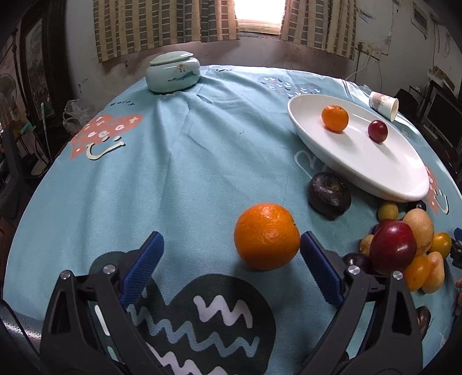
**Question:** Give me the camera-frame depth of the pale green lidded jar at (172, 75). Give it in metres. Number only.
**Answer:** 0.320

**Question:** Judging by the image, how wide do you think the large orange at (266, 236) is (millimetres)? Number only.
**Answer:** 39

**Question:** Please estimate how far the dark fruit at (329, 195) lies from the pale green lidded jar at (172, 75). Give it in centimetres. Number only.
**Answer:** 37.1

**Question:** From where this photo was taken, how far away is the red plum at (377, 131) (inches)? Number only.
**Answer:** 8.5

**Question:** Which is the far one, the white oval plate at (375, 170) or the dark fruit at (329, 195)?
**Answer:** white oval plate

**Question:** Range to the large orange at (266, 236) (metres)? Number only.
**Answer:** 0.094

